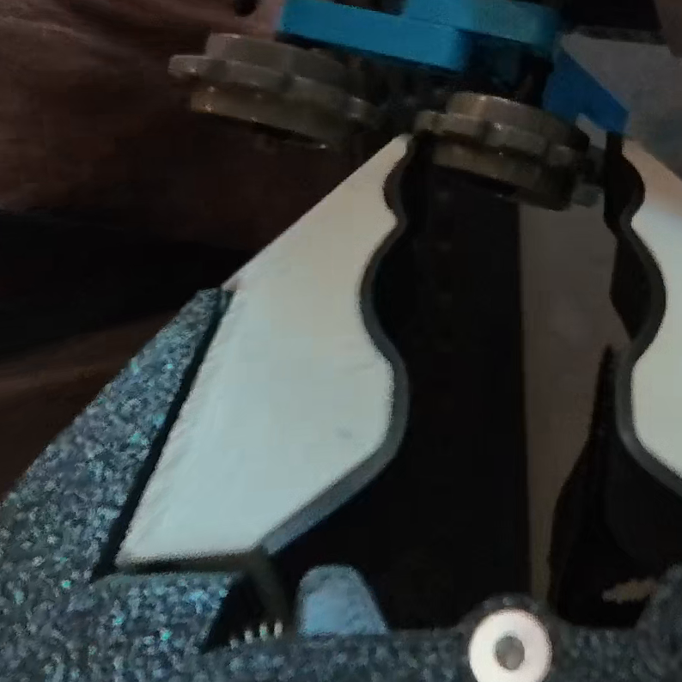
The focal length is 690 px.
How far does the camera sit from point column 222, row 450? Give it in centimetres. 8.0 centimetres
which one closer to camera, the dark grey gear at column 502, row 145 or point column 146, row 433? Point column 146, row 433
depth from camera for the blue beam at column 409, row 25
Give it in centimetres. 12.6 centimetres
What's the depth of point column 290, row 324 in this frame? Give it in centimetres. 9.2 centimetres
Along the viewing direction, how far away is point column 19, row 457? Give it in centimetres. 25.3 centimetres
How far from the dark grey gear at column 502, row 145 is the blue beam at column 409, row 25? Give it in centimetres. 3.3 centimetres
